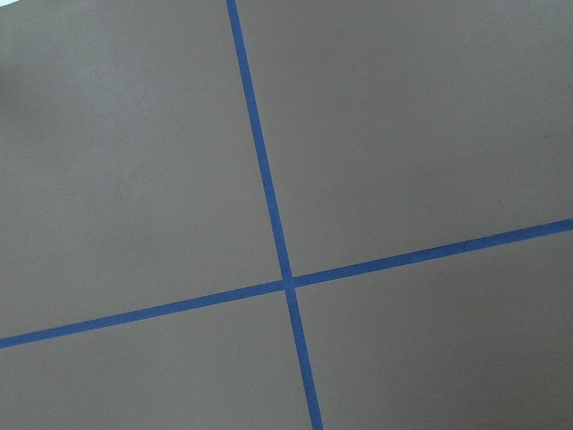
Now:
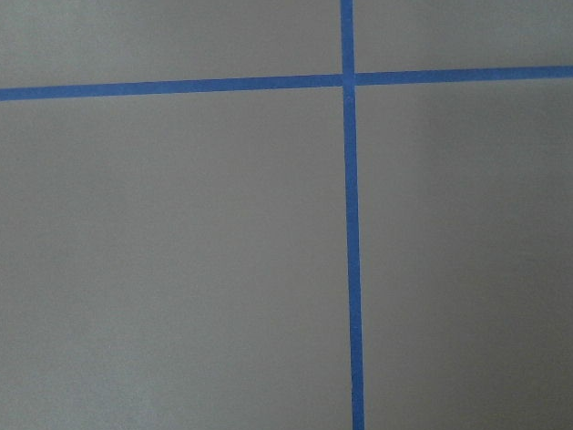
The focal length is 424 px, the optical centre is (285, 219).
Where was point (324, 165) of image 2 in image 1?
[281, 359]
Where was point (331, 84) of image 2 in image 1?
[275, 289]
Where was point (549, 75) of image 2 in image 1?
[463, 249]
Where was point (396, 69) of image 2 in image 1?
[326, 268]
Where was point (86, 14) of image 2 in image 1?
[83, 265]
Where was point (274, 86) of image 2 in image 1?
[229, 298]
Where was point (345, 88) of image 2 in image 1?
[287, 291]
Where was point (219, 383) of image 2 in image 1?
out of view
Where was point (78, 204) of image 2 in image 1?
[92, 419]
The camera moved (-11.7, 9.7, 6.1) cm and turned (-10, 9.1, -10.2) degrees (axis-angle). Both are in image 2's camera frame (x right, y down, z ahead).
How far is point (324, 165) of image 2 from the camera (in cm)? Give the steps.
Match in image 1: (281, 359)
Lens distortion: small
With the camera's turn undone = (281, 359) rotated by (10, -9.1, 10.2) degrees = (197, 274)
Disparity in x = 197 − 324 = -127 px
Pixels from centre = 197 − 285 = -88 px
Depth = (focal length × move right − pixels from centre × move ahead) / disparity = (424 × (-11.7) − (-88) × 6.1) / (-127) = (-4960.8 − (-536.8)) / (-127) = -4424 / (-127) = 34.8 cm
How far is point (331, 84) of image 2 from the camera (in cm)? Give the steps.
Match in image 1: (275, 289)
Lens distortion: small
With the camera's turn undone = (275, 289) rotated by (10, -9.1, 10.2) degrees = (202, 206)
Disparity in x = 202 − 331 = -129 px
Pixels from centre = 202 − 285 = -83 px
Depth = (focal length × move right − pixels from centre × move ahead) / disparity = (424 × (-11.7) − (-83) × 6.1) / (-129) = (-4960.8 − (-506.3)) / (-129) = -4454.5 / (-129) = 34.5 cm
